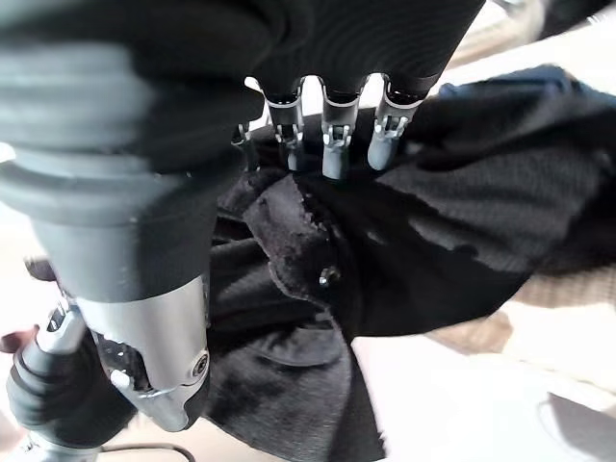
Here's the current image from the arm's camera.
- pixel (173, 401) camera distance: 9 centimetres
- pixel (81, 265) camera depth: 6 centimetres
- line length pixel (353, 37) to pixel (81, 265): 7 centimetres
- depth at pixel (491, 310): 14 centimetres
